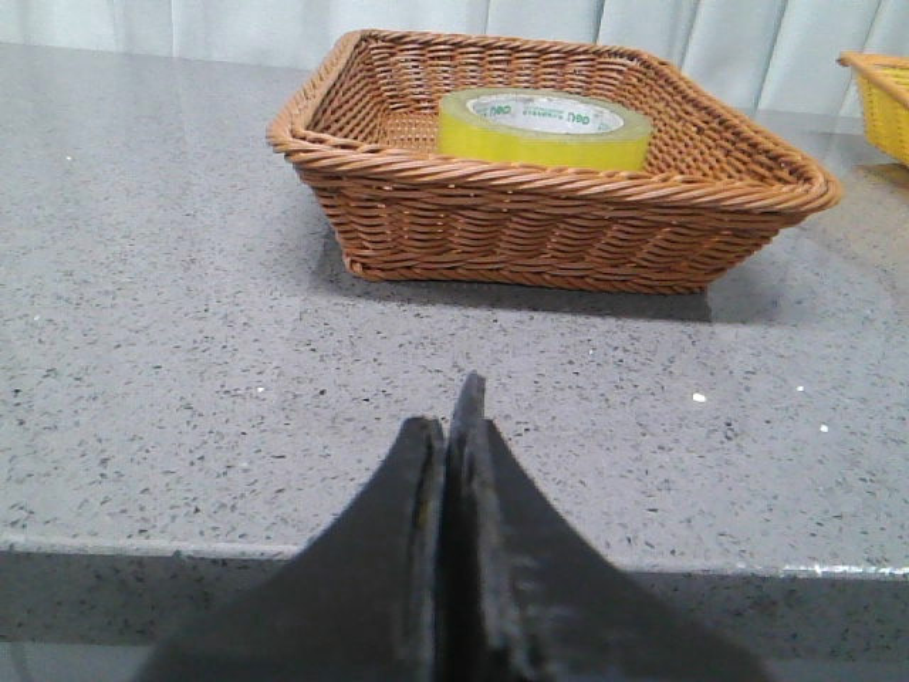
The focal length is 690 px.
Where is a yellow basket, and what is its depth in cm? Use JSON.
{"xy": [882, 74], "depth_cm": 54.2}
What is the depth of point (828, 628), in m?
0.197
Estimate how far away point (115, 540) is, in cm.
18.0
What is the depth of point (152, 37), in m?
0.716
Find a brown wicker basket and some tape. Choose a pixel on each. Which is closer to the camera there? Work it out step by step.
Brown wicker basket: pixel (415, 213), depth ≈ 28.1 cm
Tape: pixel (490, 124), depth ≈ 33.0 cm
Depths: 28.1 < 33.0
Closer to the camera: brown wicker basket
